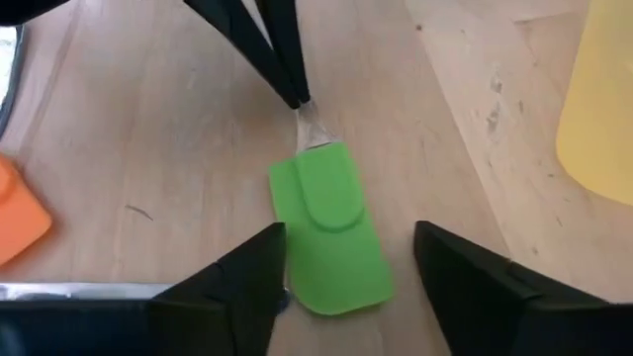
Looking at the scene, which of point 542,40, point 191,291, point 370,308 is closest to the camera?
point 191,291

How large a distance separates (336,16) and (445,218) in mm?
120

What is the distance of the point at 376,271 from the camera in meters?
0.106

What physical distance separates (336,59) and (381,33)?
2.9cm

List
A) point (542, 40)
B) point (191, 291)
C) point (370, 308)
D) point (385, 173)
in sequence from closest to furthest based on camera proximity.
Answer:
point (191, 291) → point (370, 308) → point (385, 173) → point (542, 40)

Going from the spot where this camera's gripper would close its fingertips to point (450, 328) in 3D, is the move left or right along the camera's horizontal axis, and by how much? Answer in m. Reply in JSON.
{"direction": "right", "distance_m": 0.024}

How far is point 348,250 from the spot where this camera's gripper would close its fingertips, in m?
0.006

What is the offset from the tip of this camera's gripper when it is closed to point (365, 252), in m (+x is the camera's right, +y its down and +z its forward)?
(0.006, 0.007, 0.000)

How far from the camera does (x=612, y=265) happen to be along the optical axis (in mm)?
103

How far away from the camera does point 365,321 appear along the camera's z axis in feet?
0.333

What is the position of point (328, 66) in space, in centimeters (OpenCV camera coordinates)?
(0.5, -5.4, 15.3)

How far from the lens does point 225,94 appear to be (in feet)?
0.492

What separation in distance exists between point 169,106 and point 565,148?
170mm

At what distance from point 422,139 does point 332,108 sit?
41mm

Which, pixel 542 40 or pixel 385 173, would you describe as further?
pixel 542 40

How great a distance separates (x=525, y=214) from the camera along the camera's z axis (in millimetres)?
113

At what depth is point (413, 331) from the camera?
9.9 cm

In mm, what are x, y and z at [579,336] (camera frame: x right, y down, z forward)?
(38, 23, 46)

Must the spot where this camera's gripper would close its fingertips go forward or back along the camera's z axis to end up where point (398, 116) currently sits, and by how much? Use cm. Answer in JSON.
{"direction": "forward", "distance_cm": 2.7}

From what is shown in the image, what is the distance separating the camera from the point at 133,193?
129 mm

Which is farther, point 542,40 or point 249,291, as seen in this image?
point 542,40

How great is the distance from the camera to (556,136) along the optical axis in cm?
12.6

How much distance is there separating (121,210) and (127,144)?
0.032 meters

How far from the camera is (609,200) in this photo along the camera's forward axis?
113mm

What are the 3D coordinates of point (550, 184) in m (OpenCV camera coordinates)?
(0.086, 0.002, 0.117)

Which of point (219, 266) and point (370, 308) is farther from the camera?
point (370, 308)

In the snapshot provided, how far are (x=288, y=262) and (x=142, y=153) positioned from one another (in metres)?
0.082
